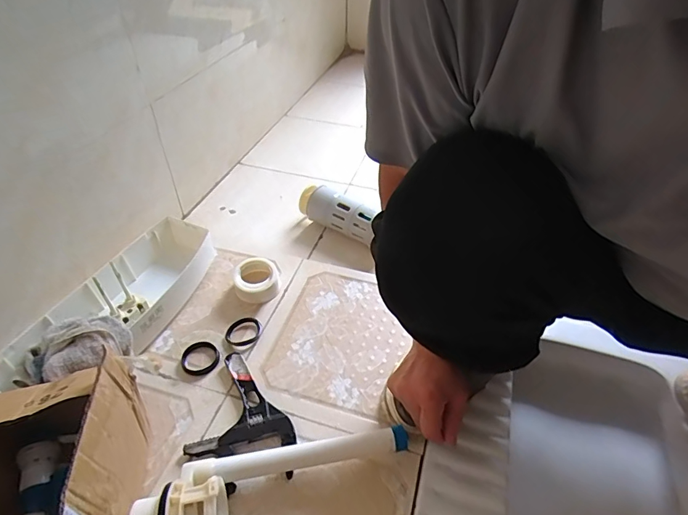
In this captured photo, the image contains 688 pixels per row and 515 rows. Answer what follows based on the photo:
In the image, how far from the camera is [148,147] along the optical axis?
81.1 centimetres

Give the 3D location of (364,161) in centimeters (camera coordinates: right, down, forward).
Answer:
(5.3, -24.8, 111.5)

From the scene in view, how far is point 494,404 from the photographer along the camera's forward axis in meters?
0.61

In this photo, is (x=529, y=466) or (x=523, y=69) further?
(x=529, y=466)

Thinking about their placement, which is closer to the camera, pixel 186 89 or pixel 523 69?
pixel 523 69

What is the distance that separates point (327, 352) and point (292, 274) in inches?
7.44

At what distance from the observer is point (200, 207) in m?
0.98

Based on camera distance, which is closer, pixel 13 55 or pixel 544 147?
pixel 544 147

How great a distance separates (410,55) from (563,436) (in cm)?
65.5

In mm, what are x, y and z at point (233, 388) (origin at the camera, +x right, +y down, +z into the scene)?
(-159, 188, 619)

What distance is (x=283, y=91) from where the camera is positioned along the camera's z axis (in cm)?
128.4

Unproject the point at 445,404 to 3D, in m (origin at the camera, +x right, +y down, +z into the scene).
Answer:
(0.122, 0.177, 0.518)

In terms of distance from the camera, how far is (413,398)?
0.52 metres

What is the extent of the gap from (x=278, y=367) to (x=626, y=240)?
50.0cm

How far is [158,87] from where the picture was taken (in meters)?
0.83

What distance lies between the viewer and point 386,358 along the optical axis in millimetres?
662

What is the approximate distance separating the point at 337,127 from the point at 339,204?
18.96 inches

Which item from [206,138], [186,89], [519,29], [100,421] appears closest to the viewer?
[519,29]

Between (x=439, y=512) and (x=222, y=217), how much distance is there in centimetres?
71.1

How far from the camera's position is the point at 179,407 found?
0.59 m

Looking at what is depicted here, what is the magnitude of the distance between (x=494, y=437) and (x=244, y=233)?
1.984 ft

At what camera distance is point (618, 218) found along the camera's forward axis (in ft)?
0.84

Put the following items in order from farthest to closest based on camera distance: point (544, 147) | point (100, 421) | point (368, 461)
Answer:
point (368, 461)
point (100, 421)
point (544, 147)
